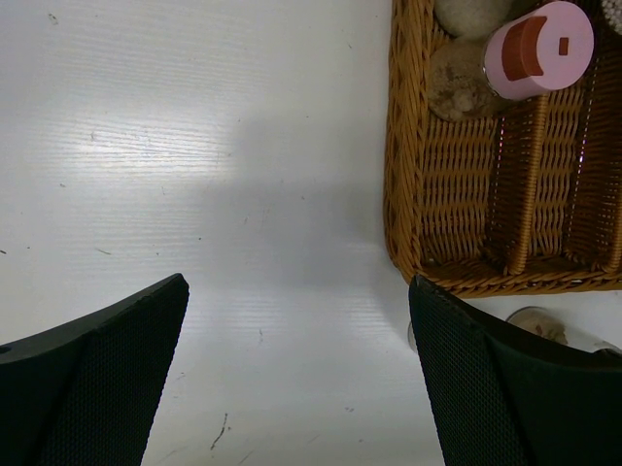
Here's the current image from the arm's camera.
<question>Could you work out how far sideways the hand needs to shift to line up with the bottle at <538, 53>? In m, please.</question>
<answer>0.132 m to the right</answer>
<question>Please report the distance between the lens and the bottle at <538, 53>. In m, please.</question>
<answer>Approximately 0.210 m</answer>
